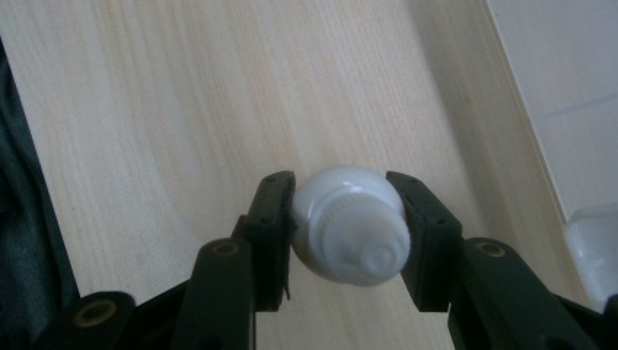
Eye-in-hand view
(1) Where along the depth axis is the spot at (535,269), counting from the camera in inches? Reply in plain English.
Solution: In this image, the depth of the spot at (535,269) is roughly 6 in.
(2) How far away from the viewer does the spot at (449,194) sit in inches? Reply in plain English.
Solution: The spot at (449,194) is at a depth of 6 in.
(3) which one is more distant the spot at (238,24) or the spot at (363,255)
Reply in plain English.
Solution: Out of the spot at (238,24) and the spot at (363,255), the one further from the camera is the spot at (238,24).
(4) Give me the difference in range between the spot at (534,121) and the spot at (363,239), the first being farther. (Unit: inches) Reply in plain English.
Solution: Depth-wise, the spot at (534,121) exceeds the spot at (363,239) by 3 in.
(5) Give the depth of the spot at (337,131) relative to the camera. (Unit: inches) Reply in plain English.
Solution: From the lens, the spot at (337,131) is about 5 in away.
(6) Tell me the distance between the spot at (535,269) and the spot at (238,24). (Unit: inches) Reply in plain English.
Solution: Taking depth into account, the spot at (535,269) and the spot at (238,24) are 7 in apart.
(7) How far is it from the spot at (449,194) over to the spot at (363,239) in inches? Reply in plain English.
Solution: The segment joining the spot at (449,194) and the spot at (363,239) has a length of 3 in.
